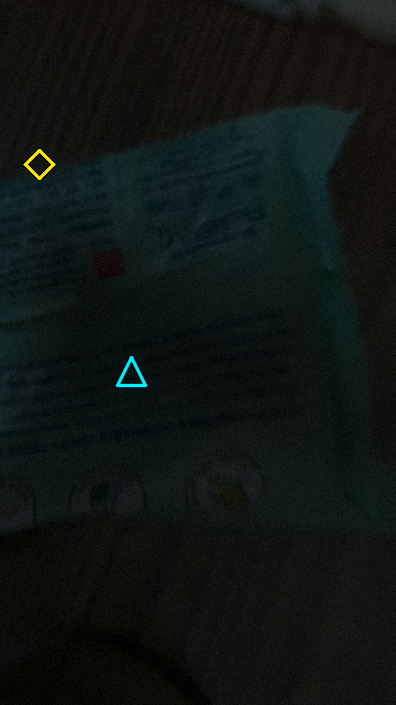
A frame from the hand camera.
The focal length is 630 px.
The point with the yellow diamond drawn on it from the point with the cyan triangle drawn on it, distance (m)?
0.061m
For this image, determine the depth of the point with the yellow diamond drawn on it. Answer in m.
0.141m
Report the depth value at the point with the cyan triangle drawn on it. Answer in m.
0.110m
